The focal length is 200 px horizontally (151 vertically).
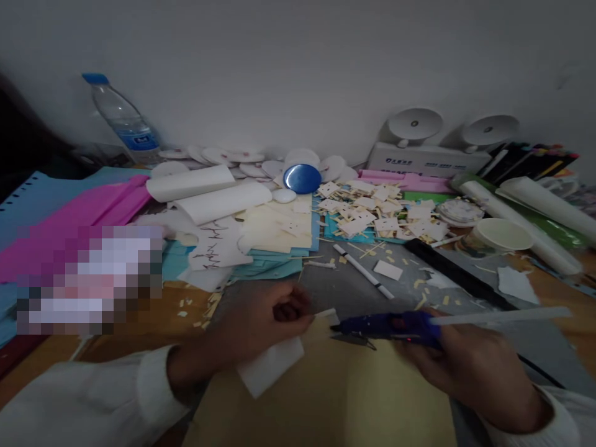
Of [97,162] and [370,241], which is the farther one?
[97,162]

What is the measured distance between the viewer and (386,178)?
1.449 feet

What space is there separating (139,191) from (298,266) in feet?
1.220

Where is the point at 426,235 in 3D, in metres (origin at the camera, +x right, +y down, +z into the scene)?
(0.235, 0.029, 0.345)

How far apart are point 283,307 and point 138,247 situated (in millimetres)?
232

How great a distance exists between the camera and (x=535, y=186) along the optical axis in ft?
0.994

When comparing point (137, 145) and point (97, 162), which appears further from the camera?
point (97, 162)

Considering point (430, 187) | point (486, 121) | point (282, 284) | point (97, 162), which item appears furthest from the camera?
point (97, 162)

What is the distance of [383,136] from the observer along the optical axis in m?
0.394

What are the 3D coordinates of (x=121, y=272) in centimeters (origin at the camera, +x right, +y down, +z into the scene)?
(-23.7, 8.7, 28.1)

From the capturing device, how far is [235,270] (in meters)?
0.299

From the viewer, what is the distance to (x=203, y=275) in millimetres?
298

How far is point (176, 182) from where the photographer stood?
386 millimetres

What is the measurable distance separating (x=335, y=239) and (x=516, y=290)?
0.947 ft

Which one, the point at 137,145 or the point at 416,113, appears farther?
the point at 137,145

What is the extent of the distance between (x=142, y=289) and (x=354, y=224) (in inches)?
13.78

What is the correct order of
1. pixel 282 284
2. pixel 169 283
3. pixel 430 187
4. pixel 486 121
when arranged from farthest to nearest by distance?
pixel 430 187 → pixel 486 121 → pixel 169 283 → pixel 282 284

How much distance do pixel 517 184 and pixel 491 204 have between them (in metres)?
0.053

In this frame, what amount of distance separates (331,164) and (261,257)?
0.295 meters

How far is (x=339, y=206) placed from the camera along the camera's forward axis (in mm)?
382

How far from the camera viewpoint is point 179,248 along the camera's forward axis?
33.5 centimetres

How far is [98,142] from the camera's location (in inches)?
20.43

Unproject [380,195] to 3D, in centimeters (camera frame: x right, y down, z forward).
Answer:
(15.7, -7.0, 36.4)
